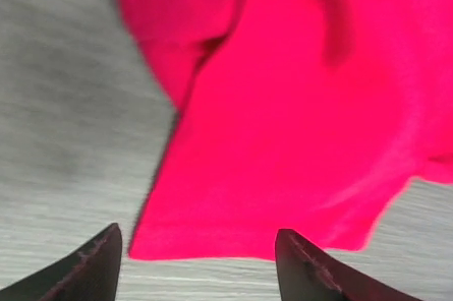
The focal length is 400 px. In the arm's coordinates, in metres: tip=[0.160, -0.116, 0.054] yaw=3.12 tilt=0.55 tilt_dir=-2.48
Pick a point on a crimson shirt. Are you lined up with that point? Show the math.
Crimson shirt: pixel (342, 93)
Going straight down, the gripper lands at: (162, 182)
Gap right in the image ≈ 0.081 m
Gap up in the image ≈ 0.037 m
Image right, in the arm's axes = (cos(yaw), sin(yaw)) = (cos(3.12), sin(3.12)) = (-1.000, 0.022)
Image up, in the arm's axes = (-sin(yaw), cos(yaw)) = (-0.022, -1.000)
Move = gap right × image right + gap up × image up = 0.081 × (-1.000, 0.022) + 0.037 × (-0.022, -1.000) = (-0.082, -0.035) m
Goal = tip + move = (0.160, -0.116) + (-0.082, -0.035) = (0.078, -0.151) m
Distance to move = √((-0.082)² + (-0.035)²) = 0.089 m
Lined up (within 0.02 m)? 0.089 ≥ 0.02, so no
